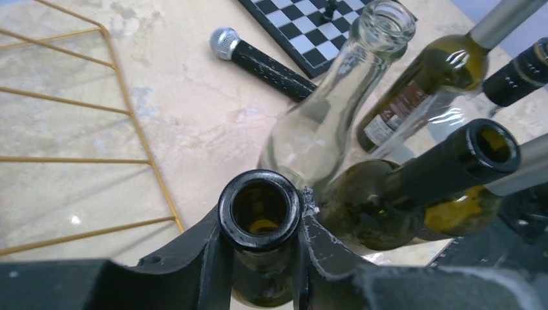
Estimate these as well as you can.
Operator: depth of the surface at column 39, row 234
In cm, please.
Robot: 32.8 centimeters.
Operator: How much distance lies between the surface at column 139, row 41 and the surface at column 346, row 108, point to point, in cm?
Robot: 42.7 centimeters.
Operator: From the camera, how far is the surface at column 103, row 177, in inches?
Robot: 14.4 inches.
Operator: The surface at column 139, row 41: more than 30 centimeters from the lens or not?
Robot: Yes.
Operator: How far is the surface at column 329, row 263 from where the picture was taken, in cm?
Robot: 6.7 centimeters.
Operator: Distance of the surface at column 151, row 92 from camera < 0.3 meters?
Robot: No.
